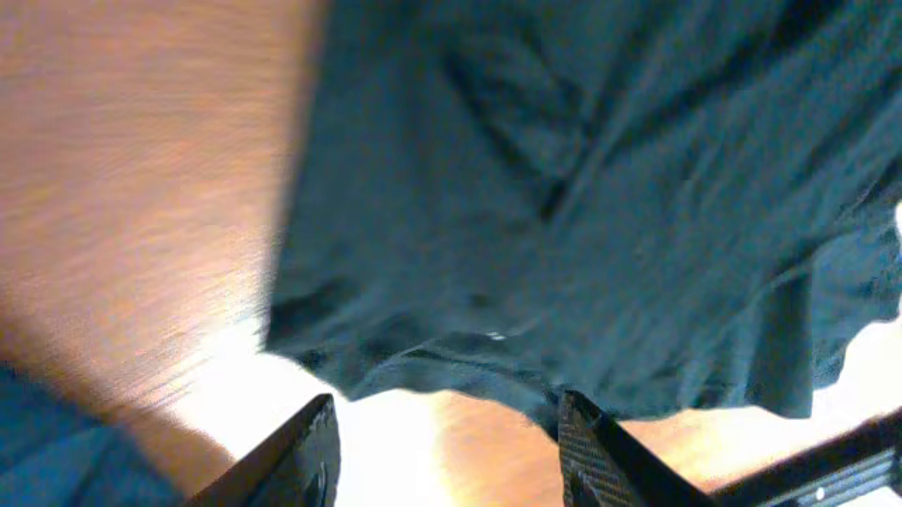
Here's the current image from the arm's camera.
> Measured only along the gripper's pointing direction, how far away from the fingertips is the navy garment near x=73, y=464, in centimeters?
8.3 cm
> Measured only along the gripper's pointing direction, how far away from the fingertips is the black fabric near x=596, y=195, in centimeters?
14.3 cm
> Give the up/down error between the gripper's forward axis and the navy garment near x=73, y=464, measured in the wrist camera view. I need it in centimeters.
Down 11.8 cm
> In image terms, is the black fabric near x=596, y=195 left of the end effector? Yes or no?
No
